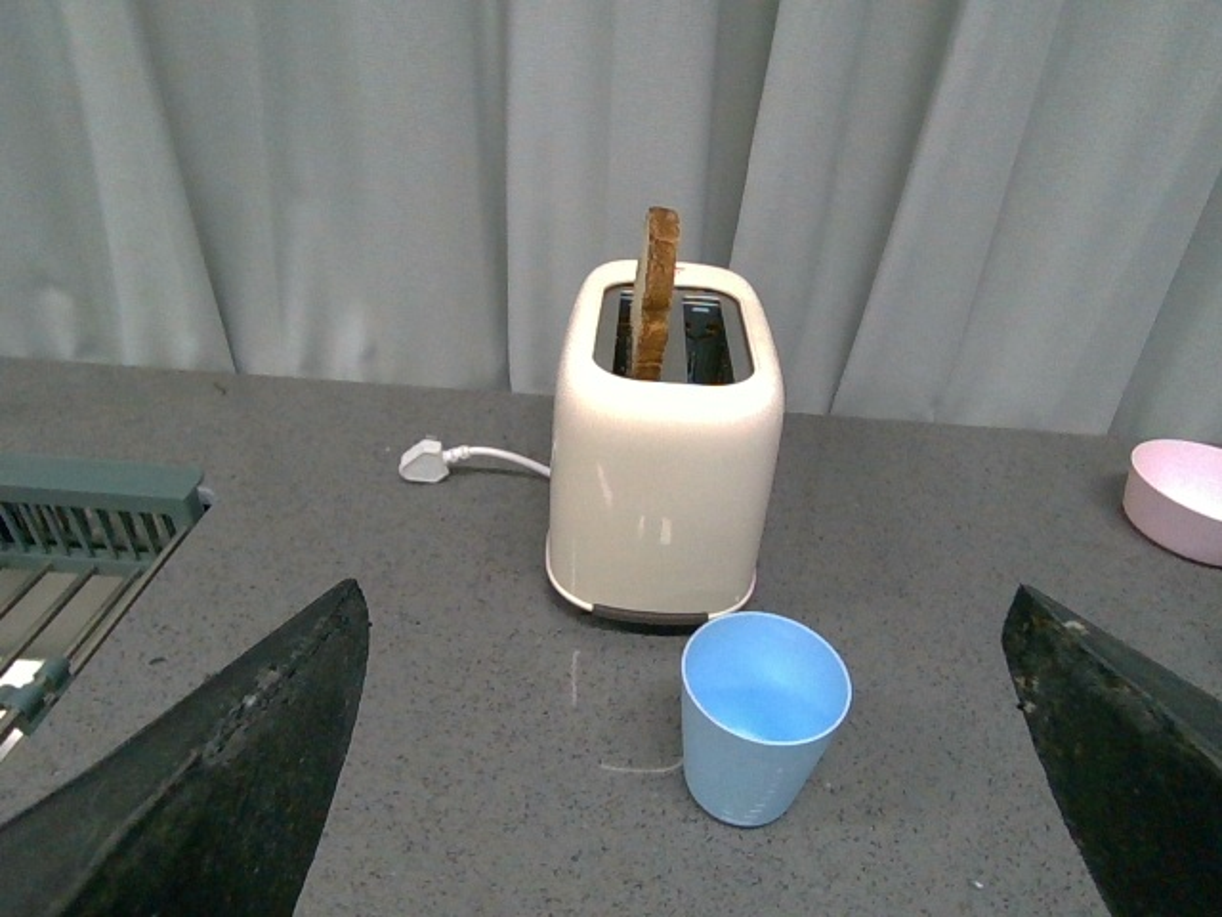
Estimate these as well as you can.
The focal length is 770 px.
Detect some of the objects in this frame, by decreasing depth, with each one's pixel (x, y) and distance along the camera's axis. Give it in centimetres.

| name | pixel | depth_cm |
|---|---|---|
| pink bowl | [1173, 493] | 63.5 |
| green dish rack | [81, 539] | 59.3 |
| cream toaster | [661, 490] | 42.2 |
| light blue cup | [764, 696] | 39.8 |
| bread slice | [653, 285] | 39.3 |

